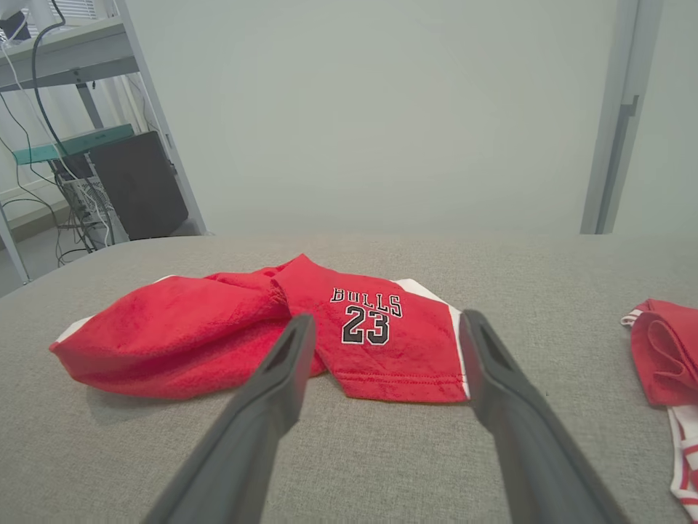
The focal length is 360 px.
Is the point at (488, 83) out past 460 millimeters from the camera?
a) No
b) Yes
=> b
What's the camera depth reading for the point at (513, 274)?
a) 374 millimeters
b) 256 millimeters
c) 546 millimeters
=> a
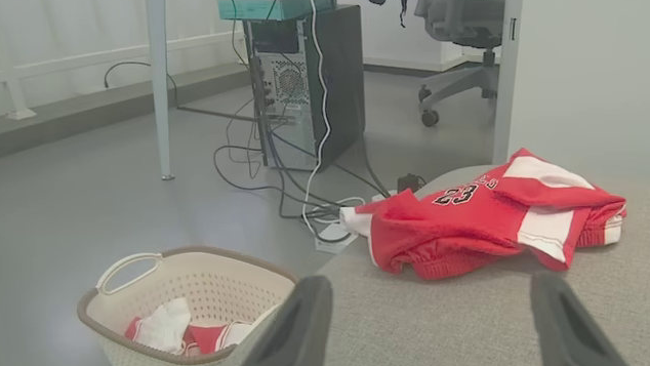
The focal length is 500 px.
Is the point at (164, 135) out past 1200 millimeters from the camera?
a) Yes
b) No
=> a
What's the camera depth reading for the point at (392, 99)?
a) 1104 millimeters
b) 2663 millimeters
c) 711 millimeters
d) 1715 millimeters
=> b
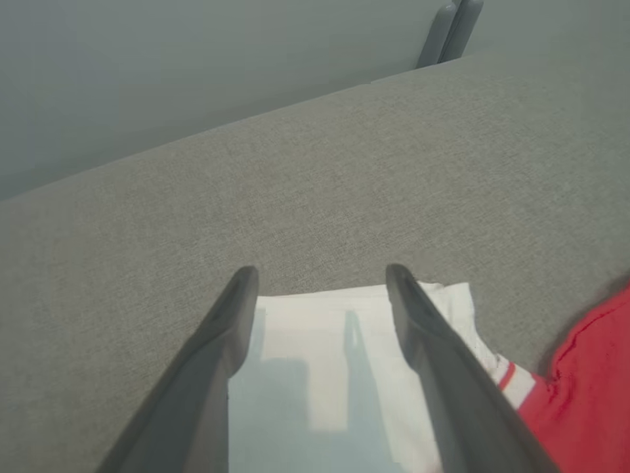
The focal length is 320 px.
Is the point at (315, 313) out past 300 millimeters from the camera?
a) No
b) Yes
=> a
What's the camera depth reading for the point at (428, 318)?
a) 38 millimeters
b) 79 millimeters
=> b
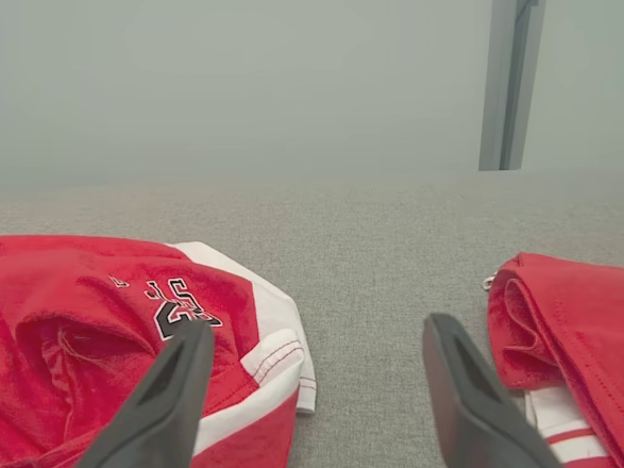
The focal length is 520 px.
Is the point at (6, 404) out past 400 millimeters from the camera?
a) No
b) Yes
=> a
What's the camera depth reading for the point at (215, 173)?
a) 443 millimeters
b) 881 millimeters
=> b
